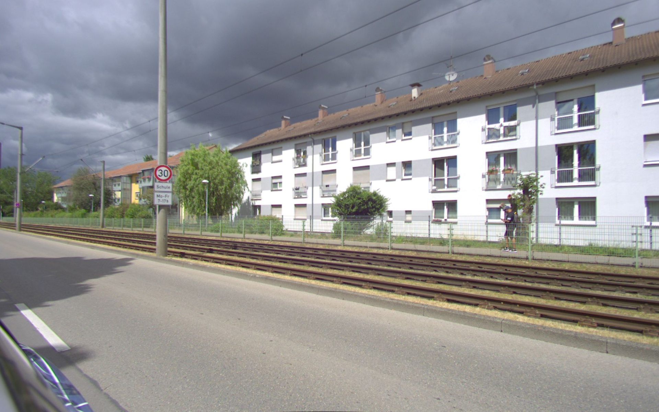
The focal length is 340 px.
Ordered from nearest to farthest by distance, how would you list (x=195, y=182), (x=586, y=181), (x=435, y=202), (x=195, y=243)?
(x=586, y=181), (x=195, y=243), (x=435, y=202), (x=195, y=182)

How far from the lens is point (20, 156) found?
32073mm

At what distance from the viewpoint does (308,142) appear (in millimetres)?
30875

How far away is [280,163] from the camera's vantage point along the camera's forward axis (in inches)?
1314

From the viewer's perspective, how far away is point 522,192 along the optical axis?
19.1 meters

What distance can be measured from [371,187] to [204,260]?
16.4 m

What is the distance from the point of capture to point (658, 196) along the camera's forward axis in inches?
609

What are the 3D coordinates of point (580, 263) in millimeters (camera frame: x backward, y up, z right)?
(-9869, -1638, 7370)

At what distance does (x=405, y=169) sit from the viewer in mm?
24558

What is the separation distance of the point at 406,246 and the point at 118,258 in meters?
11.3

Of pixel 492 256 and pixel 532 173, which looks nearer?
pixel 492 256

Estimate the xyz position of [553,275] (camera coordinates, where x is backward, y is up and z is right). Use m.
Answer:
(-9.10, -1.82, 6.08)

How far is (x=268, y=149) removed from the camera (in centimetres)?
3471

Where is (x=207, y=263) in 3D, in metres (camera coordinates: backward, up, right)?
(-11.42, -1.91, -3.91)

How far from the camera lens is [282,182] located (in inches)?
1302

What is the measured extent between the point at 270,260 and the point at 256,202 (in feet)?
80.6

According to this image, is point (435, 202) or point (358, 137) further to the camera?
point (358, 137)

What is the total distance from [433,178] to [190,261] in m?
16.6

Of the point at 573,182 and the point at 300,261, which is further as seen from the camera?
the point at 573,182

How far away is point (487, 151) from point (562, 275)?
42.2 ft

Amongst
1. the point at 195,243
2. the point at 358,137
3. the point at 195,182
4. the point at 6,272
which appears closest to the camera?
the point at 6,272

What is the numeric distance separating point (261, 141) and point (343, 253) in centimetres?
2700

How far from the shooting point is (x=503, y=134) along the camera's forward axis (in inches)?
789
